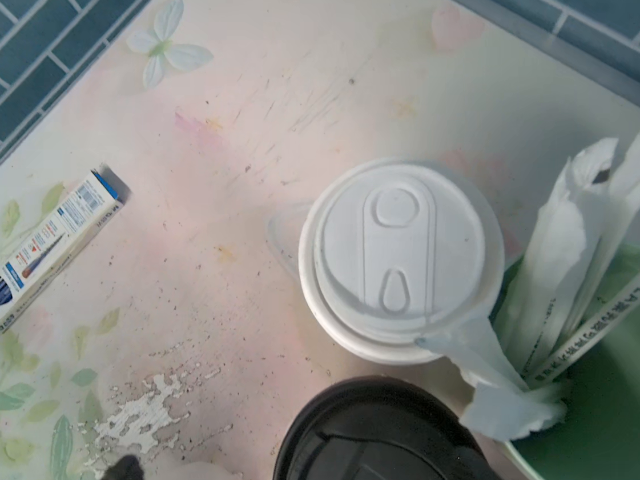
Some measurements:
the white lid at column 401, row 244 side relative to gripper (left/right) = right
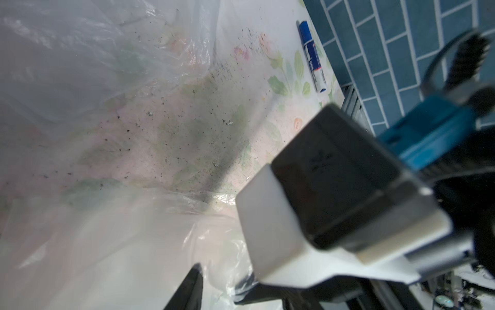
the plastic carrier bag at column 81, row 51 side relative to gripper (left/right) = left
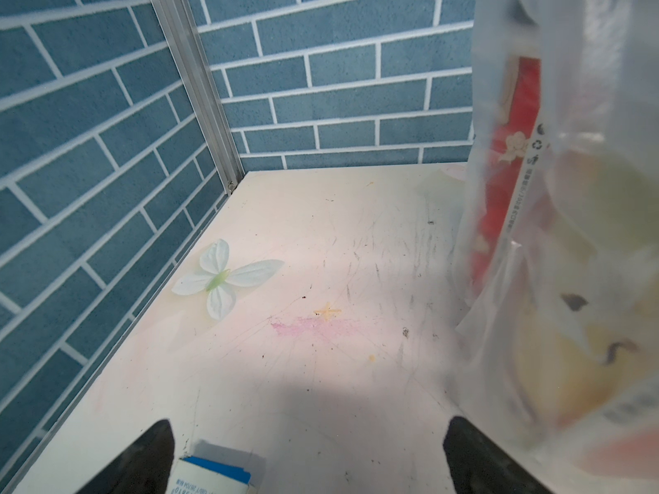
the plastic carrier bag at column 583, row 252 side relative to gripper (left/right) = right
